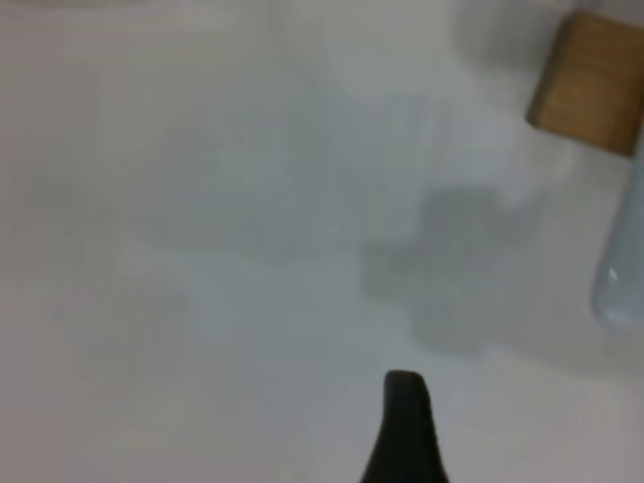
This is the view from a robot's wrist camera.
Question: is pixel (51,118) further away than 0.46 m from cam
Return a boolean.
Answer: false

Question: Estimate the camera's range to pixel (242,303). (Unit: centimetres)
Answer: The camera is 23.3 cm from pixel (242,303).

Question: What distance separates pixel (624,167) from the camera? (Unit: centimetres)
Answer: Roughly 19.1 cm.

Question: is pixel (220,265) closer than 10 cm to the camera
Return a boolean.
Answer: false

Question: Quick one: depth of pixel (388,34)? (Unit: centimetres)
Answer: The camera is 19.8 cm from pixel (388,34).

